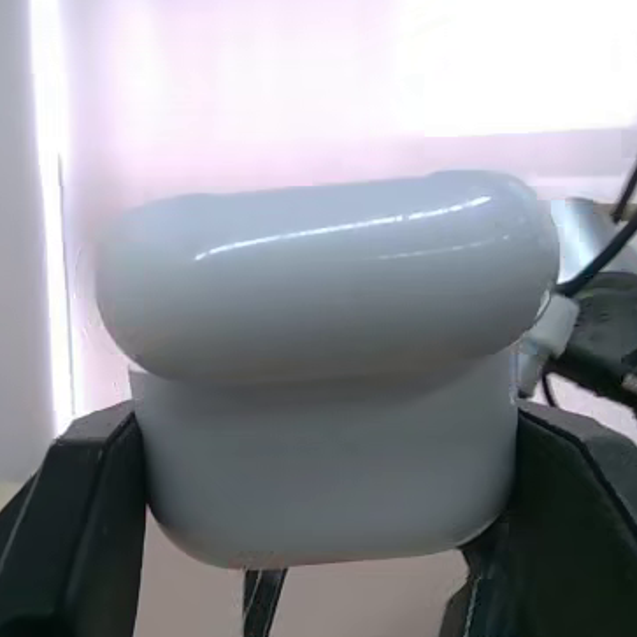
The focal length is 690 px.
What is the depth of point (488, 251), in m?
0.073
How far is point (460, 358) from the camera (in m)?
0.080
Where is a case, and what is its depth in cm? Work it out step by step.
Pixel: (327, 385)
Endpoints: (319, 187), (353, 561)
Size in the image = sqrt((353 - 319)**2 + (561 - 187)**2) = 376 px
Actual size ~ 4.8 cm
Distance = focal length * actual size / size in the image = 690 * 4.8 / 376 = 8.8 cm
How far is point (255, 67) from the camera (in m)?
0.985
